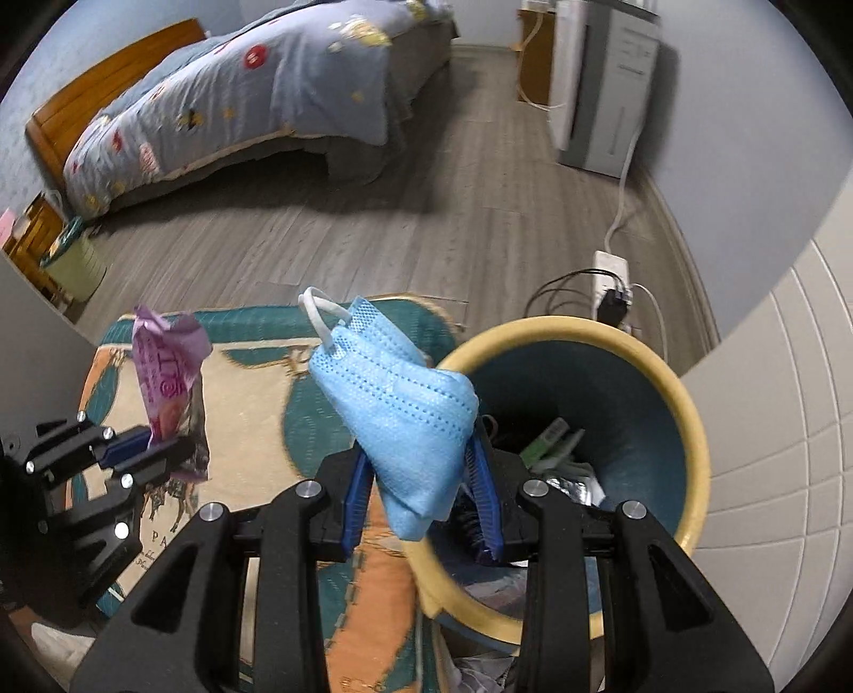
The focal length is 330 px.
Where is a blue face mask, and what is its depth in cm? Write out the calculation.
Location: (410, 415)
Edge pixels: (345, 423), (447, 371)
Size in the image = sqrt((447 - 345)^2 + (423 - 371)^2) = 114 px
Physical size ≈ 3.6 cm
Depth = focal length * physical size / size in the image = 330 * 3.6 / 114 = 10.4 cm
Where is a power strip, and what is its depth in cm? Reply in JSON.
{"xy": [602, 260], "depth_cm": 60.2}
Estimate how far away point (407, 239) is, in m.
0.698
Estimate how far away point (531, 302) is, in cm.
59.5
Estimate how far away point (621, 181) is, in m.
0.732
